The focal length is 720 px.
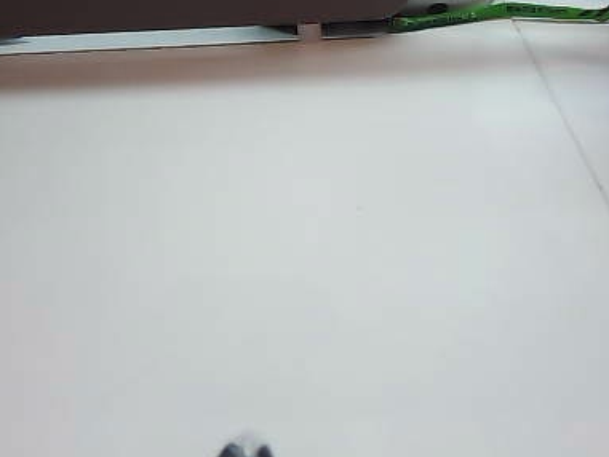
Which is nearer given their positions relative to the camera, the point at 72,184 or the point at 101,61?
the point at 72,184

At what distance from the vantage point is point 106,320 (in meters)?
0.369

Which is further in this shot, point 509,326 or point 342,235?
point 342,235

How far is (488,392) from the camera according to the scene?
30.9 centimetres

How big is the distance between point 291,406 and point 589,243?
0.187m

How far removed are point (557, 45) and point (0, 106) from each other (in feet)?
1.598

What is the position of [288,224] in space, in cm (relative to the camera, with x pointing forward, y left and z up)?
(42.8, 0.9, 0.2)

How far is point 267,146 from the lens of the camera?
0.514 metres

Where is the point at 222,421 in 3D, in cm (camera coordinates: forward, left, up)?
(30.9, 3.3, -7.9)

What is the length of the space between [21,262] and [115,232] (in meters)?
0.054

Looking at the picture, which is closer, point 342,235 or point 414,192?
point 342,235

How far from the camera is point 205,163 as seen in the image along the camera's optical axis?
0.501m

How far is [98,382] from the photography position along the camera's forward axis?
334 mm

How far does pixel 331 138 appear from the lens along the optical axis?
515mm

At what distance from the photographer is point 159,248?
1.372 ft

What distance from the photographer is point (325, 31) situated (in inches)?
27.73

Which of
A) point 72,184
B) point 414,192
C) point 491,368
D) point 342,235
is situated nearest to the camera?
point 491,368

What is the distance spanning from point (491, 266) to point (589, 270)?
0.048 m

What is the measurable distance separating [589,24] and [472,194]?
1.088 feet

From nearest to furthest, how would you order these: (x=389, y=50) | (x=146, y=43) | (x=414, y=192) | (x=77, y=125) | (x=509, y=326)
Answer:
1. (x=509, y=326)
2. (x=414, y=192)
3. (x=77, y=125)
4. (x=389, y=50)
5. (x=146, y=43)

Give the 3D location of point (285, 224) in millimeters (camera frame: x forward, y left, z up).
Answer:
(428, 11, 2)

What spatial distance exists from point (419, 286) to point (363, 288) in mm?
28

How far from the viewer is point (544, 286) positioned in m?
0.361
